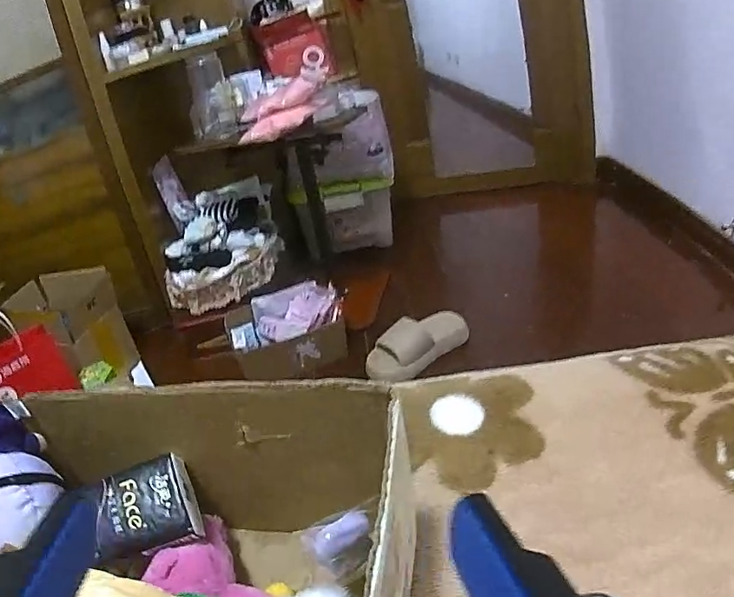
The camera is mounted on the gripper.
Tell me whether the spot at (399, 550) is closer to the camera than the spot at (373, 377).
Yes.
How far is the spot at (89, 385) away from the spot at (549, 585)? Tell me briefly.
Estimated: 112.0 cm.
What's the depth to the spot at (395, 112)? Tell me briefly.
I'd say 178.4 cm.
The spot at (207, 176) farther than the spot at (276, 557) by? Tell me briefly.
Around 117.8 cm deeper.
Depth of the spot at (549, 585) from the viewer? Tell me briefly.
It's roughly 7.7 cm from the lens.
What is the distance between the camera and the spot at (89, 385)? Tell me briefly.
I'd estimate 100.6 cm.
